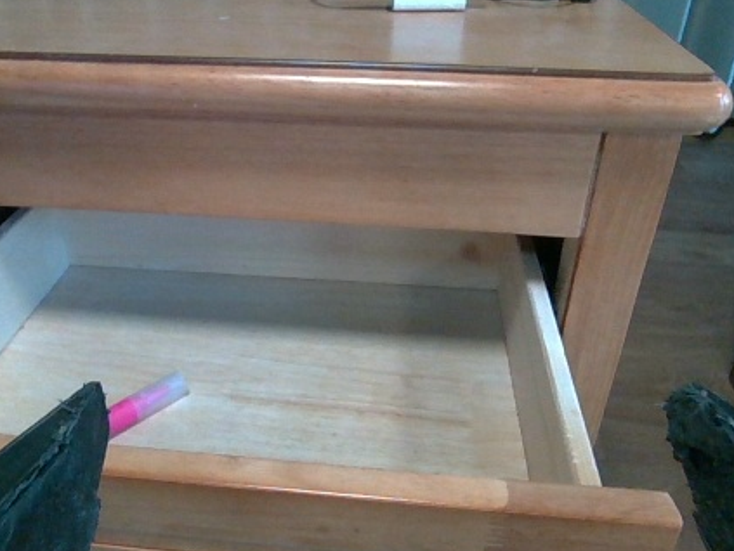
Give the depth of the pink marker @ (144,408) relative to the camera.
405 millimeters
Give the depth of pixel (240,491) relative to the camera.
240 millimeters
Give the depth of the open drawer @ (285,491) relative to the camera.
239 millimeters
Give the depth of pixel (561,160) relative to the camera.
359 millimeters
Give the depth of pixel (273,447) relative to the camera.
392 millimeters
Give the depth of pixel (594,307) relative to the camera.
410 millimeters
